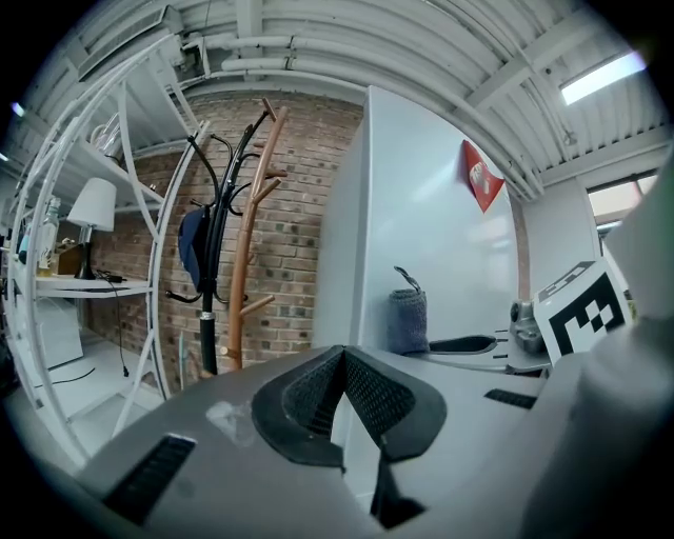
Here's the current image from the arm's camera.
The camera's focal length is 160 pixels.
Q: How far does the camera sit from the cloth at x=408, y=321? Tell me briefly.
A: It's 14.6 centimetres away.
Q: which one is more distant point x=269, y=203 or point x=355, y=201
Tell me briefly.
A: Point x=269, y=203 is deeper.
Q: What's the depth of point x=320, y=160 in this frame? Tell me briefly.
A: The camera is 82.7 centimetres from point x=320, y=160.
Q: I want to know how far point x=356, y=304 is from the camera. Tell me briefly.
A: It's 19.0 centimetres away.
Q: What distance is point x=324, y=171 from the camera at? Tell me briefly.
A: It's about 82.9 centimetres away.
